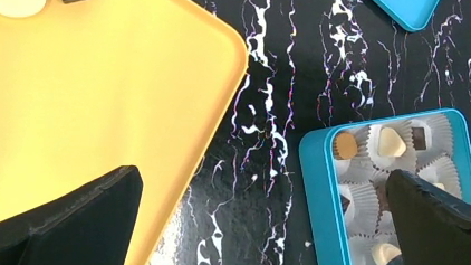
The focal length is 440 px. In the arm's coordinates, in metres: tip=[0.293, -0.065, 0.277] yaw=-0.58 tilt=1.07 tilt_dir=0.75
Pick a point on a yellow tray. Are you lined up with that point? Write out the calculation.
Yellow tray: at (28, 107)
Going straight down, the gripper lands at: (144, 186)
Error right in the image: about -0.097 m
Error up in the image: about 0.062 m
Image right, in the arm's axes = (cos(yaw), sin(yaw)) = (cos(-0.58), sin(-0.58)) = (0.836, -0.548)
Image up, in the arm's axes = (-sin(yaw), cos(yaw)) = (0.548, 0.836)
Move = error right * image right + error up * image up = -0.097 * (0.836, -0.548) + 0.062 * (0.548, 0.836) = (-0.047, 0.105) m
Goal = tip + move = (0.293, -0.065) + (-0.047, 0.105) = (0.246, 0.040) m
Distance to move = sqrt((-0.047)^2 + 0.105^2) = 0.115 m
Lined up (within 0.02 m)? 0.115 >= 0.02, so no
